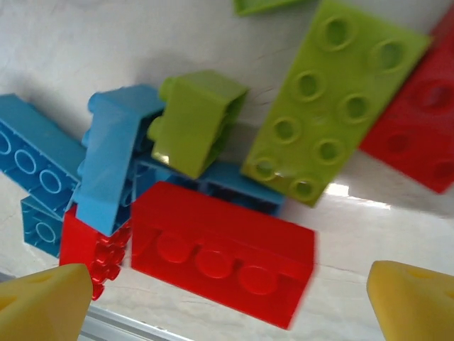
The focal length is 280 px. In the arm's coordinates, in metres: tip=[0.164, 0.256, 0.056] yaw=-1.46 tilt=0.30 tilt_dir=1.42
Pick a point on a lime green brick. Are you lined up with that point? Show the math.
Lime green brick: pixel (355, 60)
Going straight down, the gripper lands at: (231, 269)
Gap right in the picture ≈ 0.032 m
Gap up in the picture ≈ 0.066 m
Picture right, in the arm's axes = (cos(yaw), sin(yaw)) = (cos(-1.46), sin(-1.46)) = (0.111, -0.994)
Picture up, in the arm's axes = (-sin(yaw), cos(yaw)) = (0.994, 0.111)
Move = gap right × picture right + gap up × picture up = 0.032 × (0.111, -0.994) + 0.066 × (0.994, 0.111) = (0.069, -0.024) m
Goal = tip + move = (0.164, 0.256) + (0.069, -0.024) = (0.233, 0.232) m
Length of the move = √(0.069² + (-0.024)²) = 0.073 m
Lined up (within 0.02 m)? 0.073 ≥ 0.02, so no
